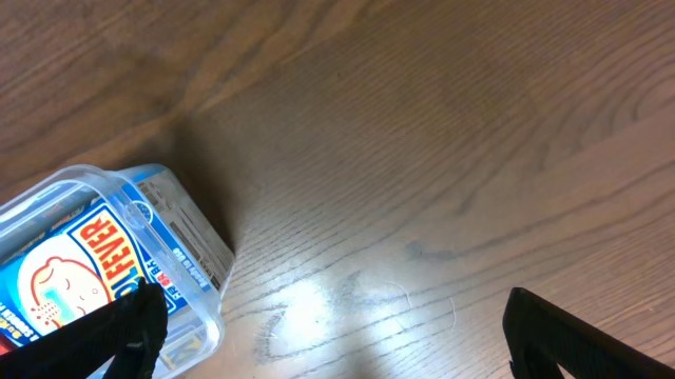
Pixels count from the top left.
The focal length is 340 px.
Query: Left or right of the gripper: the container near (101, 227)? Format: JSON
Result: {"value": "left"}
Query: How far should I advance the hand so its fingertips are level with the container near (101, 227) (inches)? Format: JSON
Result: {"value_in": 4.8}
